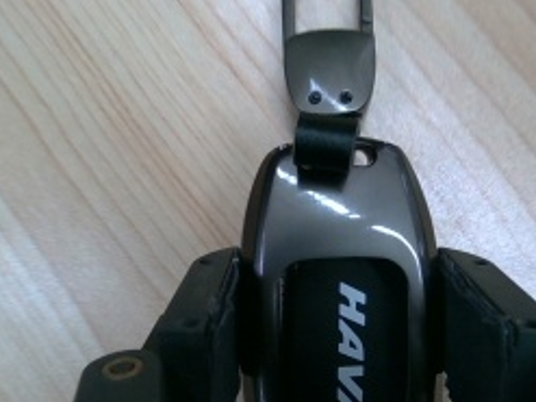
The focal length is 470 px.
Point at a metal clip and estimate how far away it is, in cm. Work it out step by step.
Position in the image: (328, 57)
Endpoints: (285, 56), (374, 56)
Size in pixels = 374 − 285 = 89 px
True size ≈ 1.7 cm
Depth = focal length × true size / size in pixels = 470 × 1.7 / 89 = 9.0 cm
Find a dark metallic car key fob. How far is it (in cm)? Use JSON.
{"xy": [339, 248], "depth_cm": 8.2}
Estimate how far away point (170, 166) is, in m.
0.119
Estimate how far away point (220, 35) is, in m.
0.119
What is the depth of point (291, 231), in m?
0.084
